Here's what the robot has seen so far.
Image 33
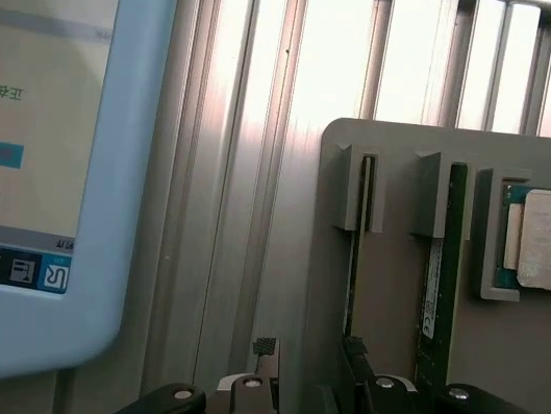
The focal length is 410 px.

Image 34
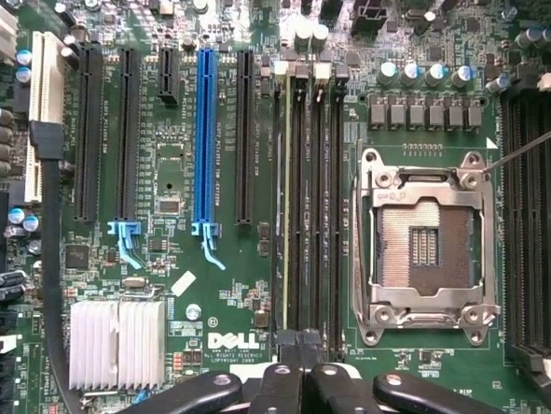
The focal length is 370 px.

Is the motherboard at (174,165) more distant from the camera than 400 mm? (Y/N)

N

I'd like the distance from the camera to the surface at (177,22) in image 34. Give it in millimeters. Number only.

203

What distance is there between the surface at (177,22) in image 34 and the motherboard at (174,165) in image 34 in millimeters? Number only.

79

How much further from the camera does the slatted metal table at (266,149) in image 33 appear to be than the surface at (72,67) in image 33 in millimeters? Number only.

34

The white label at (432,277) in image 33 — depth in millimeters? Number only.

173

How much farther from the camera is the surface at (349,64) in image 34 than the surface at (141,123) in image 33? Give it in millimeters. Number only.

45

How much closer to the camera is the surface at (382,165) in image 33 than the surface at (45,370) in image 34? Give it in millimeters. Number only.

25

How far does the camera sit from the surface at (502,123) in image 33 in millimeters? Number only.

192

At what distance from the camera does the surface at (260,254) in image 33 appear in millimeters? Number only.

193

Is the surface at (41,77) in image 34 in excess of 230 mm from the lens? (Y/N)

N

